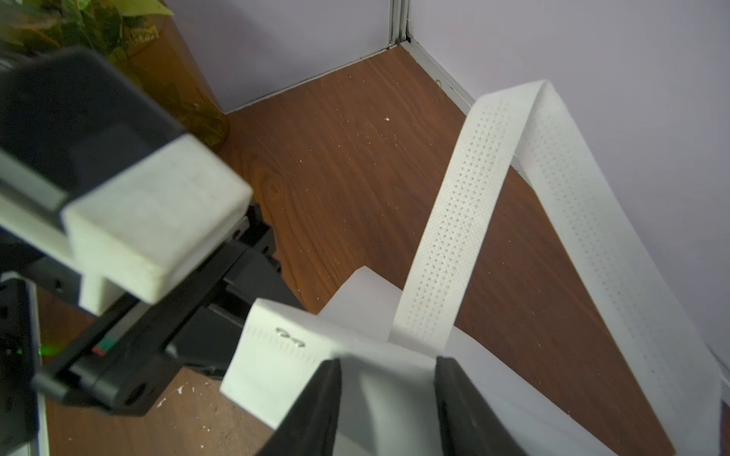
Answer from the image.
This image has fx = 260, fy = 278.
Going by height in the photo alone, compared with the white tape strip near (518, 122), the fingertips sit lower.
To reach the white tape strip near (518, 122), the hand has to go right.
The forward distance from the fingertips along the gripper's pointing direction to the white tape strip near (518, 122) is 4.9 cm.
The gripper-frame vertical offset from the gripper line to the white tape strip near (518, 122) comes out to 7.8 cm up.
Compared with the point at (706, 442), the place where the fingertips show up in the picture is higher.
